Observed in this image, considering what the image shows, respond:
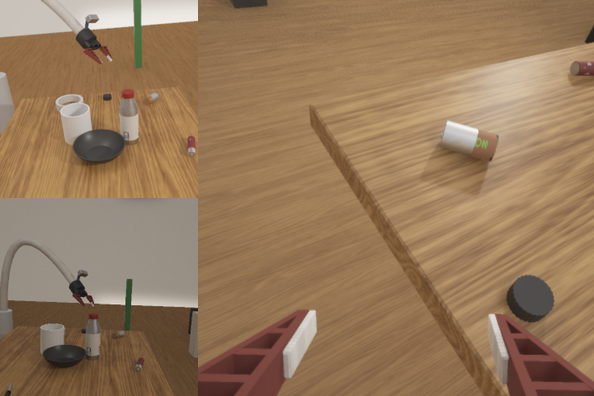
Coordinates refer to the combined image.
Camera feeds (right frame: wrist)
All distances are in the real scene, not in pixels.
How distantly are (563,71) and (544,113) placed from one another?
0.112 metres

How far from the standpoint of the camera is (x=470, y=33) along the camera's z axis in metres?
1.889

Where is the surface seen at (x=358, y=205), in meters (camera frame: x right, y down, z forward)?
(-0.111, 0.023, 1.112)

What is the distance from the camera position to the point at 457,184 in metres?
0.324

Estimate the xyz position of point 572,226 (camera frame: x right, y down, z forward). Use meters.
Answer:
(0.153, 0.025, 0.310)

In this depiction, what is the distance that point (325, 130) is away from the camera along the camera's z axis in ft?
1.149

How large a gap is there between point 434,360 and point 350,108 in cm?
69.2

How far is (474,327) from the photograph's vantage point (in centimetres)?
24.5

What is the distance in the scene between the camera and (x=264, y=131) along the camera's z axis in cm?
125.3

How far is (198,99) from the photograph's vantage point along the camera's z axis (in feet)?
4.294

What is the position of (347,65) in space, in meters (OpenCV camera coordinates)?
(-0.198, -0.556, 1.560)

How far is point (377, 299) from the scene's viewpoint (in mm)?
938

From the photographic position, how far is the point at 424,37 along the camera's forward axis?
1800mm

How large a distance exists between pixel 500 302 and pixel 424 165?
0.136 m

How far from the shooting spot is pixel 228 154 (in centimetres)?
117.4
